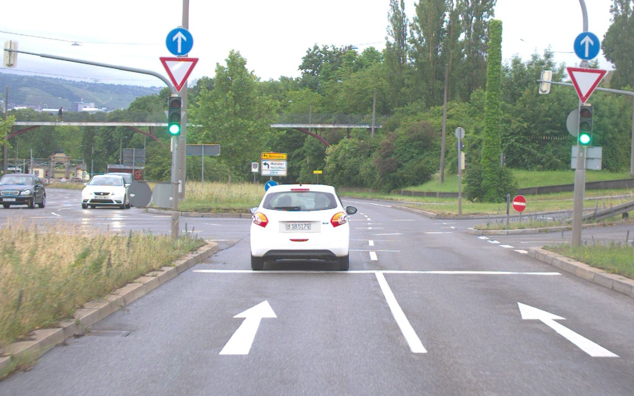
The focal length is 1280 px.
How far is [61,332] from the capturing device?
1179 centimetres

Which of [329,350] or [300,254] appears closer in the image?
[329,350]

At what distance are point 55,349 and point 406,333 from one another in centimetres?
366

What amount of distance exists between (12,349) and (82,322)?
2.62m

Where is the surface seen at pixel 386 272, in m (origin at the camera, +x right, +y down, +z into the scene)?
(1.15, 1.23, 21.26)

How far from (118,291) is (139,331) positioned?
252 cm

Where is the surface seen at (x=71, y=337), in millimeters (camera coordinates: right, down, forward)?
(-2298, 1297, 11964)

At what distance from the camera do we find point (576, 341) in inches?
489

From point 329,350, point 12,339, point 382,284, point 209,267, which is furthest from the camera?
point 209,267

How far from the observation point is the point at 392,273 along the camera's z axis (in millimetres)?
20936

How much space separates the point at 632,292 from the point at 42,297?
874 cm

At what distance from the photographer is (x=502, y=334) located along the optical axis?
13.1 metres

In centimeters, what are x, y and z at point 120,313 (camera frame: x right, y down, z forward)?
(-223, 130, 1451)

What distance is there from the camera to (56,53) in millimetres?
48205

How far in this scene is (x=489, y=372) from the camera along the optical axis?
10.4 meters

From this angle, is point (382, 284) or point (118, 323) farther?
point (382, 284)

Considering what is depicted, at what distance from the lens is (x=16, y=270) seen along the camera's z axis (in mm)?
13057

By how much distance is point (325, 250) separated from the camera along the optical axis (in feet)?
67.3

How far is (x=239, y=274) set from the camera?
20.8m

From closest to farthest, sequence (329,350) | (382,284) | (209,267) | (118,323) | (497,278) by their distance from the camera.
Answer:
(329,350)
(118,323)
(382,284)
(497,278)
(209,267)

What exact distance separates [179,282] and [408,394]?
32.9 feet

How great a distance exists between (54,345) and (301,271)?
33.9ft
